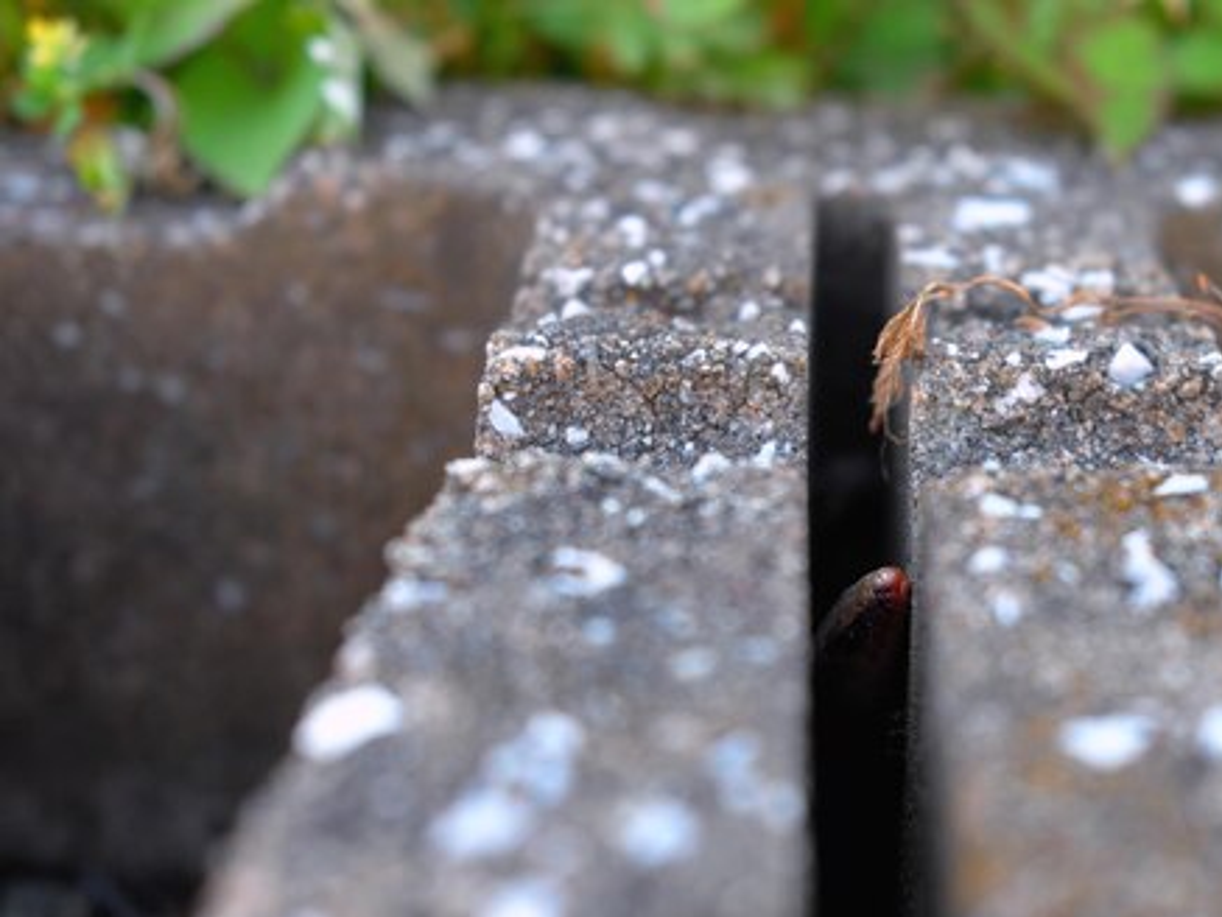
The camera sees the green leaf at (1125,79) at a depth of 0.362 metres.
